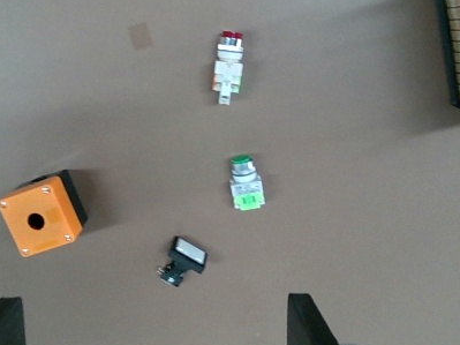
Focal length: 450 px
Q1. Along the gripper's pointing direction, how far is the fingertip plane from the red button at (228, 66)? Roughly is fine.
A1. 35cm.

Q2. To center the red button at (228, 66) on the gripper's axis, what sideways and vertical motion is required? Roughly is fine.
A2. Right: 6cm, up: 11cm.

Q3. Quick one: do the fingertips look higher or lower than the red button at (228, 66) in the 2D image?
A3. Lower.

